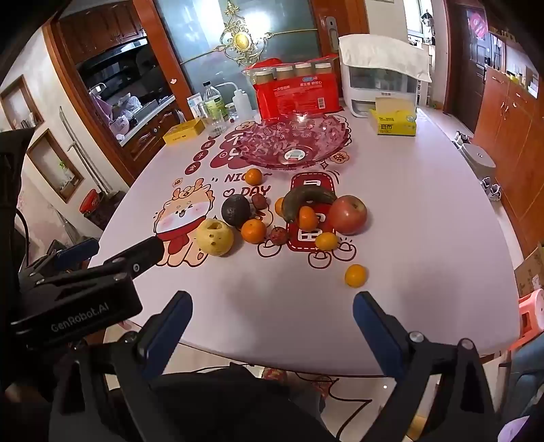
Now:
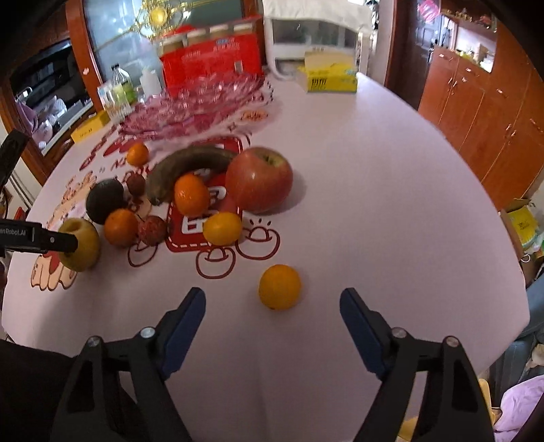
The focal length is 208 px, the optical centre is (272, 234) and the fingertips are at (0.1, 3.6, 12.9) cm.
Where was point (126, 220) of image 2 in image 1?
[259, 227]
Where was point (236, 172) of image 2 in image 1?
[337, 211]
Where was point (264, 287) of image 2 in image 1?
[347, 275]
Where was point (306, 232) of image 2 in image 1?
[371, 248]
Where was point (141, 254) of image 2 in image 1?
[268, 250]
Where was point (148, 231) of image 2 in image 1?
[279, 237]
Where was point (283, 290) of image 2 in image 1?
[356, 278]
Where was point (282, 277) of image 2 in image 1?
[357, 271]
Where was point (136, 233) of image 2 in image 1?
[264, 236]
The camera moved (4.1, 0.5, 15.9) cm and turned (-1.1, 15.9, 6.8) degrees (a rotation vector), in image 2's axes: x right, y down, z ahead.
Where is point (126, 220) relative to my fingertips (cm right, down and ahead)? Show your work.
In image 1: (259, 227)
Lens distortion: too large to triangulate
Depth by eye ≈ 18.8 cm
Right of the camera ≈ -16.1 cm
Down from the camera ≈ -1.5 cm
From the fingertips = (right, down, depth) - fingertips = (-16.1, -1.5, 18.8) - (0.1, 3.6, 12.9) = (-16.2, -5.1, 5.9) cm
Between the fingers? no
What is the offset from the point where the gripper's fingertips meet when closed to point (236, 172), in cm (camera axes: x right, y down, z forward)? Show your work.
In image 1: (337, 211)
Lens distortion: too large to triangulate
Depth by eye ≈ 18.1 cm
Right of the camera ≈ -3.3 cm
Down from the camera ≈ -5.6 cm
From the fingertips = (right, down, depth) - fingertips = (-3.3, -5.6, 18.1) - (0.1, 3.6, 12.9) = (-3.4, -9.2, 5.2) cm
Between the fingers? no
